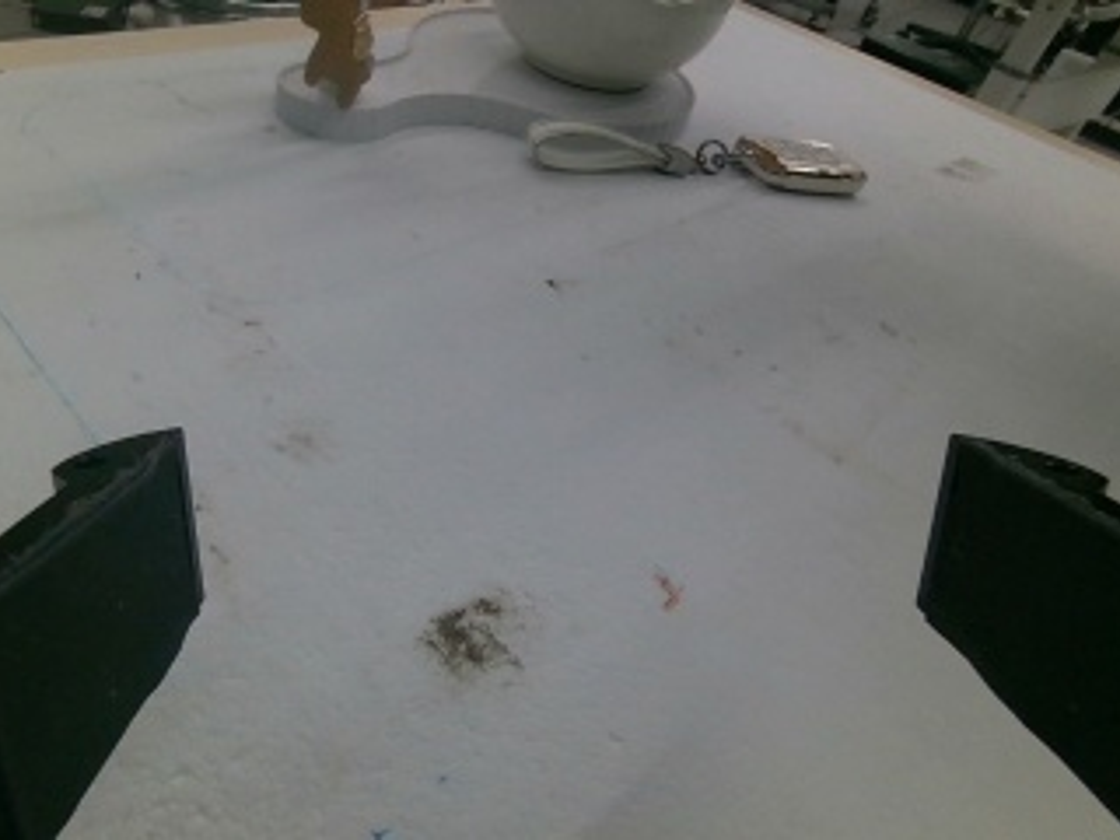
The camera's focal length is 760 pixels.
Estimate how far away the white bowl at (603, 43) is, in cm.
40.0
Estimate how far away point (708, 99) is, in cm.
48.6
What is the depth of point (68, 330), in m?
0.23
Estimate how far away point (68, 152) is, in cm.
30.3
